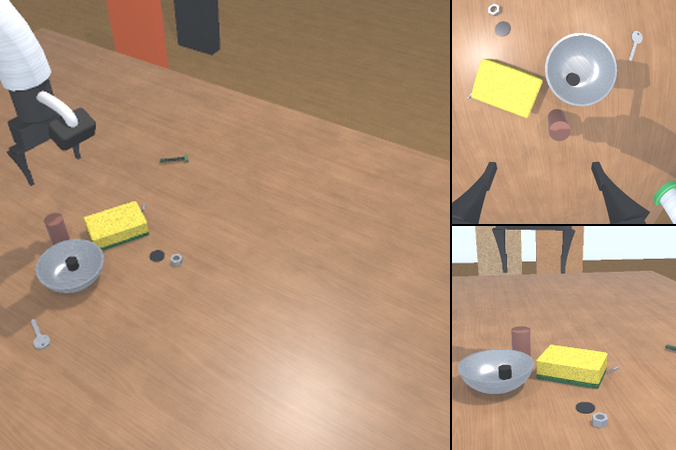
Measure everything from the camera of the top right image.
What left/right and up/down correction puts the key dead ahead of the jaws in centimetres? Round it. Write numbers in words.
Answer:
right by fifteen centimetres; up by twelve centimetres
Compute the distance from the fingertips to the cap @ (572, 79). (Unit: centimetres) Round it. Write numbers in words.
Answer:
thirteen centimetres
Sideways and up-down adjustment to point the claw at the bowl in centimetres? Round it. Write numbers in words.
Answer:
right by six centimetres; up by seven centimetres
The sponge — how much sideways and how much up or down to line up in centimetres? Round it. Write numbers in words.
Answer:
left by five centimetres; up by four centimetres
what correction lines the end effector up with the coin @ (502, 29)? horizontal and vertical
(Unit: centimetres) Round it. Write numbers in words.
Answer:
left by six centimetres; up by twelve centimetres
